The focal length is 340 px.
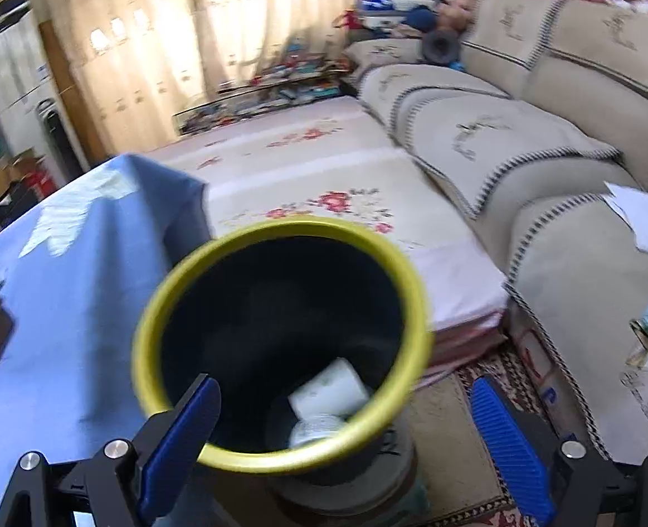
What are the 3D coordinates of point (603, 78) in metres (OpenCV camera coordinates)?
(0.934, -0.664, 0.747)

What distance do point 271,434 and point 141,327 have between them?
8.77 inches

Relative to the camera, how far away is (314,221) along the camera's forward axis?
1.040ft

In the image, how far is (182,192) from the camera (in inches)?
19.52

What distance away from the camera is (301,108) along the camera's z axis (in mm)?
2130

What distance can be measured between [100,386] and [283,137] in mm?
1771

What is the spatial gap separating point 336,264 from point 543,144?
773 millimetres

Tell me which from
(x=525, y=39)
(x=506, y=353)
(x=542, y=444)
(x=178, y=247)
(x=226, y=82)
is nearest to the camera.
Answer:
(x=542, y=444)

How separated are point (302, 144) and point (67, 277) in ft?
5.022

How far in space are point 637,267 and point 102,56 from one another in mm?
3237

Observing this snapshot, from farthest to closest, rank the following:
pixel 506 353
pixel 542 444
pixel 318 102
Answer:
pixel 318 102
pixel 506 353
pixel 542 444

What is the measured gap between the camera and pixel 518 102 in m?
1.058

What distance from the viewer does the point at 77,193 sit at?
381 millimetres

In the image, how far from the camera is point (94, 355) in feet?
0.656

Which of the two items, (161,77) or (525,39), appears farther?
(161,77)

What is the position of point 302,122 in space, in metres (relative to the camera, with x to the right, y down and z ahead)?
(-0.135, -0.830, 1.908)

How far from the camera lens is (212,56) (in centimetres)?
224.7

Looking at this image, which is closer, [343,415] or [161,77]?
[343,415]

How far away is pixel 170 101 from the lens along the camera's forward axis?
2360mm

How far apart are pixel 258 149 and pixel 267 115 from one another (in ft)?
1.933

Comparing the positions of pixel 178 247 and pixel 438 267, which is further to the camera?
pixel 438 267

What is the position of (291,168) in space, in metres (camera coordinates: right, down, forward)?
(-0.145, -0.422, 1.477)

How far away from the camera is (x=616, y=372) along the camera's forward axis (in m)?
0.379
